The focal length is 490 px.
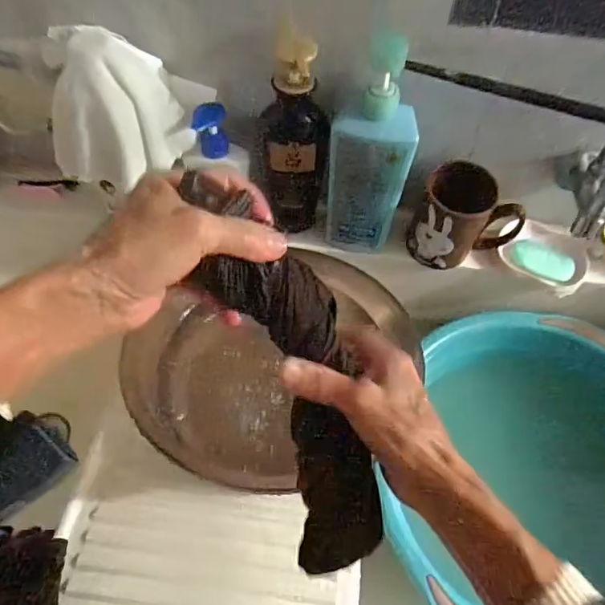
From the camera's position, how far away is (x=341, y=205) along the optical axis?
57.5 cm

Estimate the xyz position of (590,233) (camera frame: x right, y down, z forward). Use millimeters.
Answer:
(228, -54, 385)

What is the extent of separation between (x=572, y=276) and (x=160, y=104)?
519 mm

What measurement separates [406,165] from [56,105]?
1.149 feet

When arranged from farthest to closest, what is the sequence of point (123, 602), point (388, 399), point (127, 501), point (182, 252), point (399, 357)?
1. point (127, 501)
2. point (123, 602)
3. point (399, 357)
4. point (388, 399)
5. point (182, 252)

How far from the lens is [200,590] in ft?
1.510

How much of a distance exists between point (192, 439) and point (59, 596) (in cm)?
17.3

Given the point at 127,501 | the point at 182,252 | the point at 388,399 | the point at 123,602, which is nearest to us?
the point at 182,252

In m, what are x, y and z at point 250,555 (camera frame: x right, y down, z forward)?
(-0.051, 0.251, 0.482)

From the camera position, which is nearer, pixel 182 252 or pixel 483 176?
pixel 182 252

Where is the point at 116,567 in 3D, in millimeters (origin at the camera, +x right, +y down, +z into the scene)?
(-177, 253, 465)

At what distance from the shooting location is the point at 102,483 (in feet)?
1.673

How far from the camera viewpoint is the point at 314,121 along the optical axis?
50.7 cm

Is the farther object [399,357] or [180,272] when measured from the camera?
[399,357]

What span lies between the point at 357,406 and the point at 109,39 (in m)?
0.399

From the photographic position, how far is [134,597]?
449 mm

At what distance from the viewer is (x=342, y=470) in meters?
0.312

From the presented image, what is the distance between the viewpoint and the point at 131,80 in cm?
45.7

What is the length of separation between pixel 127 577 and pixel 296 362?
1.053 ft

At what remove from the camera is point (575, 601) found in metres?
0.230

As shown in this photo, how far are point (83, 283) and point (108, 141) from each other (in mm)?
305

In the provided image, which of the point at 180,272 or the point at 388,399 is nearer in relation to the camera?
the point at 180,272

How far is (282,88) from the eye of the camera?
1.578 feet
